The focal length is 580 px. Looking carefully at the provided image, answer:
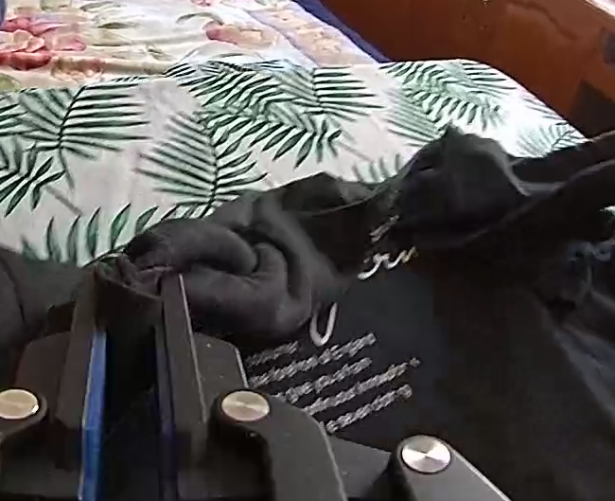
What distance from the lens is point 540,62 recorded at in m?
1.406

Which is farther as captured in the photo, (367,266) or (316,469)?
(367,266)

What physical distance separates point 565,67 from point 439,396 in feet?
4.483

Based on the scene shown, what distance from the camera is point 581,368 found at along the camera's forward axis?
284mm

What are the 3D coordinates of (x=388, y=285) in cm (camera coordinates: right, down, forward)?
(3.8, 1.7, 27.0)

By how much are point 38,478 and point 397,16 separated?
1844mm

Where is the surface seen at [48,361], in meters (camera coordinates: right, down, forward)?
(-0.040, 0.019, 0.087)

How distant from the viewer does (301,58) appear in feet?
3.613

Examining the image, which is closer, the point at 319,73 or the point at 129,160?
the point at 129,160

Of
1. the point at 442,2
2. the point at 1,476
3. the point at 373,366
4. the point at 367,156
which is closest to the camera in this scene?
the point at 1,476

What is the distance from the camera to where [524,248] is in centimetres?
31.0

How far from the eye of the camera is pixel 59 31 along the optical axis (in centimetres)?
94.2

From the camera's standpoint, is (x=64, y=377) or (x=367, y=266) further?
(x=367, y=266)

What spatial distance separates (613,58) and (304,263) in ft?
4.404

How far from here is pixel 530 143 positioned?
47.7 centimetres

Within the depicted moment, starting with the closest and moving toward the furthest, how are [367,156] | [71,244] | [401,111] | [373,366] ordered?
1. [373,366]
2. [71,244]
3. [367,156]
4. [401,111]

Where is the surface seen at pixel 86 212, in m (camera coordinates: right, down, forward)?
(-0.114, -0.019, 0.287)

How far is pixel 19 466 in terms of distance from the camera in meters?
0.067

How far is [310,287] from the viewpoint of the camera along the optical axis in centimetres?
23.8

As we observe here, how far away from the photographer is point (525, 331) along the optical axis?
11.24 inches

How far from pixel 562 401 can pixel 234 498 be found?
0.245m

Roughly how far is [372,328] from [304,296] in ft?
0.127

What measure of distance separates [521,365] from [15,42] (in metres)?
0.952
